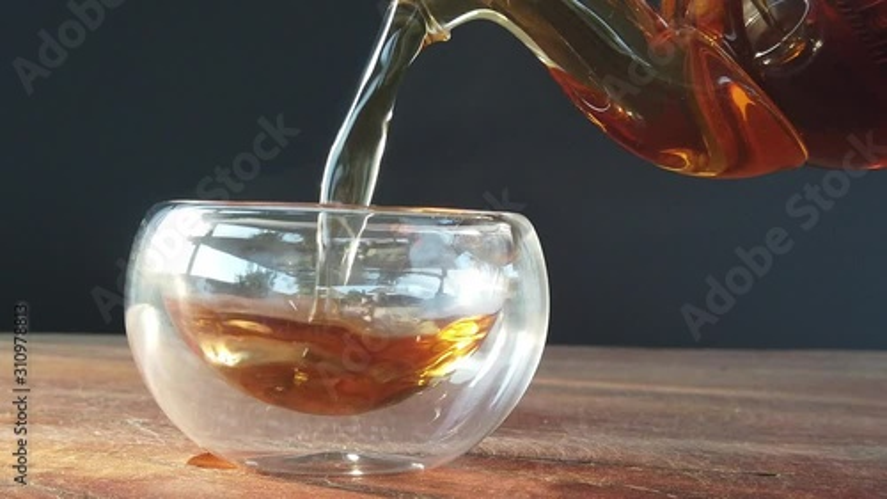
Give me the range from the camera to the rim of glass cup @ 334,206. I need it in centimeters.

It's roughly 32.8cm from the lens.

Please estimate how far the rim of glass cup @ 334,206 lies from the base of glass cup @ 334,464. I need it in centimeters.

It's about 5.1cm.

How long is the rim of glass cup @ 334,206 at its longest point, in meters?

Best guess, 0.069m.

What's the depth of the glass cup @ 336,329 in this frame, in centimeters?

The glass cup @ 336,329 sits about 32.6cm away.

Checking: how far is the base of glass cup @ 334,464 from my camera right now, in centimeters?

Around 34.0cm.

